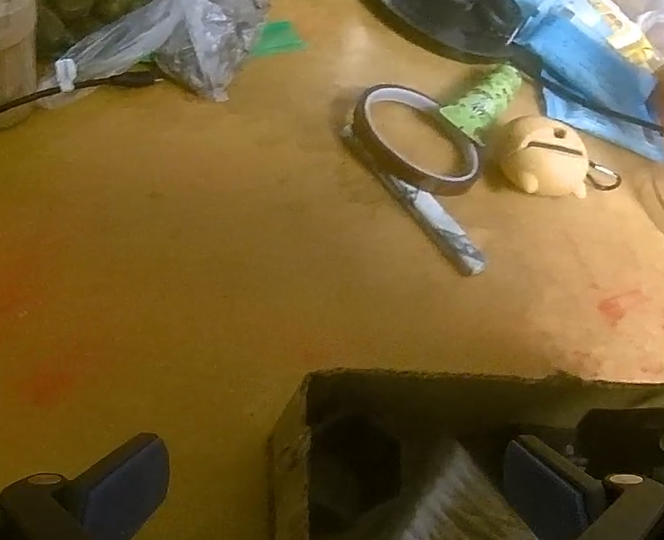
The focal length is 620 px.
In this image, the depth of point (32, 27) is roughly 26.1cm.
In this image, the depth of point (84, 184) is roughly 29.0cm.
In this image, the depth of point (535, 406) is roughly 23.9cm.
In this image, the depth of the swabs near (459, 531) is roughly 22.9cm.
